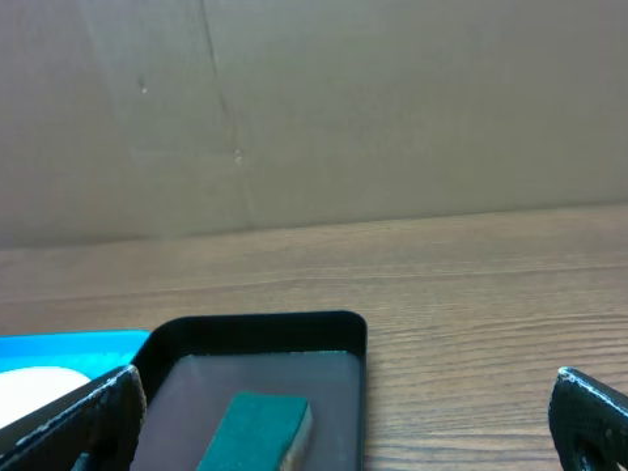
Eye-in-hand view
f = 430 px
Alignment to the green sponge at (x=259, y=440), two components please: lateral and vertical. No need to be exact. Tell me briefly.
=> 0.05 m to the left and 0.16 m down.
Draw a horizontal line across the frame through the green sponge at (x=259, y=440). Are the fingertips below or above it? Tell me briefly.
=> The fingertips appear above the green sponge at (x=259, y=440) in the frame.
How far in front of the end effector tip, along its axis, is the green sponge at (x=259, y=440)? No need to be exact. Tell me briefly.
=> The green sponge at (x=259, y=440) is 0.12 m ahead.
